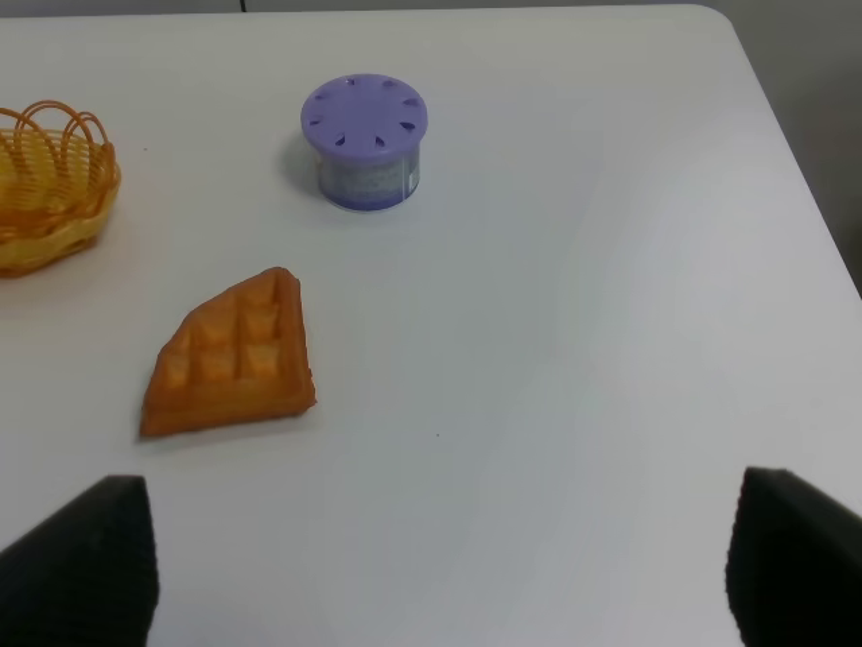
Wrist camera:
1. Determine the distance from the bakery at (230, 357) to the basket at (47, 188). I need it in cm. Round it. Reply in plain English.
About 19 cm, straight-line.
2. Does a 20 cm opening suffice to grasp the bakery across its width? True or false?
True
3. Which object has the greater depth, the basket or the bakery? Reply in plain English.
Farther: the basket
